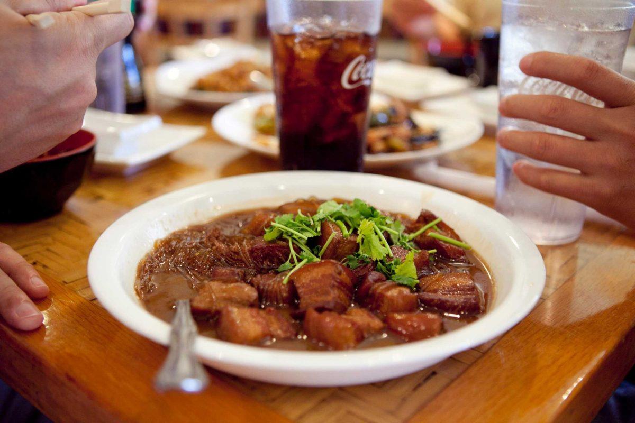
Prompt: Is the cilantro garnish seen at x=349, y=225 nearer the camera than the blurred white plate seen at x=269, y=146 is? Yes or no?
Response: yes

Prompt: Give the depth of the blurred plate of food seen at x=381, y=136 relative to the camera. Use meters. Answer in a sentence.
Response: Relative to the camera, the blurred plate of food seen at x=381, y=136 sits at a depth of 0.727 m.

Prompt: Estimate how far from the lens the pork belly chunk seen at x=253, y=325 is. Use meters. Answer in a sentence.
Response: Along the camera's viewing axis, the pork belly chunk seen at x=253, y=325 is 0.436 m out.

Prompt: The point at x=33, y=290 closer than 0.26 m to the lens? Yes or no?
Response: no

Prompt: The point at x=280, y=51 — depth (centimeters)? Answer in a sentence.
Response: Looking through the camera, the point at x=280, y=51 is about 62.8 cm away.

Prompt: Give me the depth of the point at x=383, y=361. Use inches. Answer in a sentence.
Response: From the lens, the point at x=383, y=361 is about 15.7 in away.

